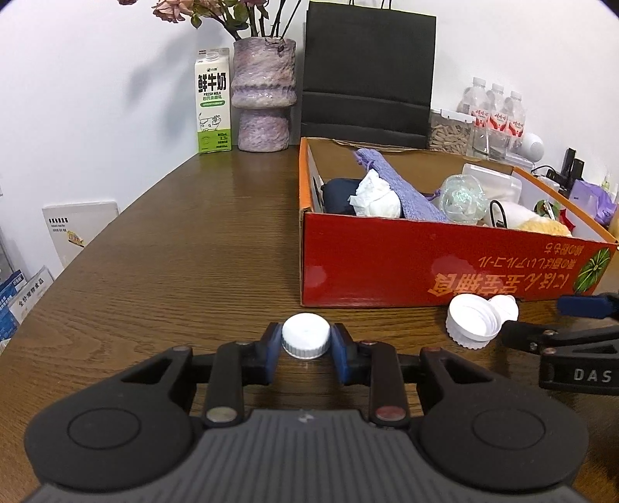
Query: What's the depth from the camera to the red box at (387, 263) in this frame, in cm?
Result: 17.2 cm
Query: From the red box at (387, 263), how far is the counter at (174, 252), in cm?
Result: 19.2 cm
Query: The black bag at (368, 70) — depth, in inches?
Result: 18.2 in
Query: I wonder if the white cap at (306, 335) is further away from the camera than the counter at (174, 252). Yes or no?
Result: no
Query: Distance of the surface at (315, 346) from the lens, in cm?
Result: 15.1 cm
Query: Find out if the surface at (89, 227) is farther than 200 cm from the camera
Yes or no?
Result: no
